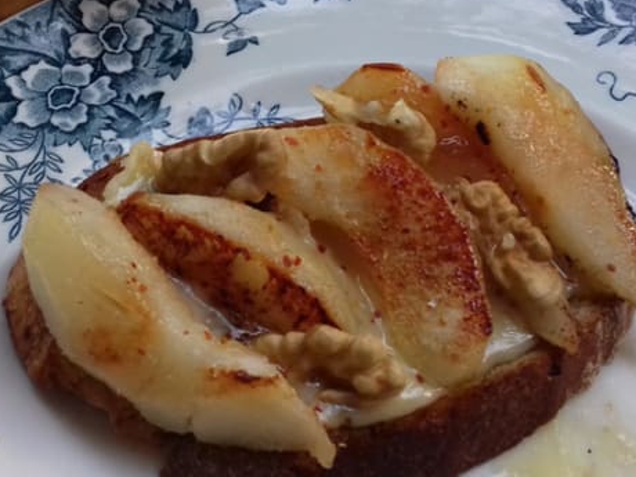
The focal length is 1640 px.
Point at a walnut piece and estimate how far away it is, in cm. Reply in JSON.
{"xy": [520, 262], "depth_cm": 31.5}
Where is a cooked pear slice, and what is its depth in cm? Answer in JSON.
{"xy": [369, 231], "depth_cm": 31.2}
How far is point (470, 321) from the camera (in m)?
0.306
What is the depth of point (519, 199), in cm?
33.1
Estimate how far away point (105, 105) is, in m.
0.367
